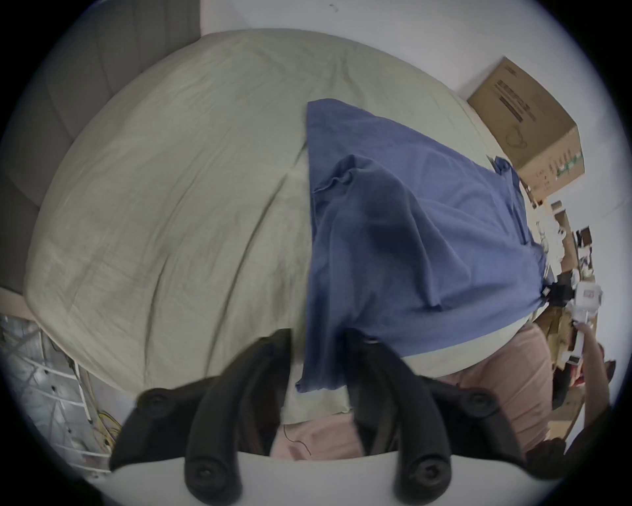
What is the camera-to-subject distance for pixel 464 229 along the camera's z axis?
187mm

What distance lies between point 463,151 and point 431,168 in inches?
7.75

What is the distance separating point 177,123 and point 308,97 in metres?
0.177

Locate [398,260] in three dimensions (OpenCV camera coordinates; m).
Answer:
(0.073, 0.006, 0.156)

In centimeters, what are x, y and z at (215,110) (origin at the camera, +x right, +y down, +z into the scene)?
(-12.4, -17.5, 16.3)

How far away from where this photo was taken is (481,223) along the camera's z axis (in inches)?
7.59

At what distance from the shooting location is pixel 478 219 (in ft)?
0.645

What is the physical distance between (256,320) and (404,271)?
0.423ft

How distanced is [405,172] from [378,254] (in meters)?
0.114

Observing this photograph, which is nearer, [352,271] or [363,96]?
[352,271]

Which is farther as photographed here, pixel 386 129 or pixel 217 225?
pixel 386 129

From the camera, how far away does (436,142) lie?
0.237 metres

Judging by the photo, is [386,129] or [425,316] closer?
[425,316]

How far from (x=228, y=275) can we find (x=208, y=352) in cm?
5.7

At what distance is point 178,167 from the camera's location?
135 mm

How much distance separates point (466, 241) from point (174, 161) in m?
0.342

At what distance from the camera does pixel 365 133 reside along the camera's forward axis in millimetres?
199

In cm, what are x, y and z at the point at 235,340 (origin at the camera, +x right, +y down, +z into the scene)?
(-5.5, 5.8, 11.1)

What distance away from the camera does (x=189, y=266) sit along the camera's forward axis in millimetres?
117

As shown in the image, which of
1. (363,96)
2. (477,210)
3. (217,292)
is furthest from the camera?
(363,96)

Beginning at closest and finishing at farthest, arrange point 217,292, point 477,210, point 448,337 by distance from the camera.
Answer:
point 217,292, point 448,337, point 477,210

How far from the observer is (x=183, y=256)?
0.118 metres

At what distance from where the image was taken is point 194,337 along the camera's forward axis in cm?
10.4
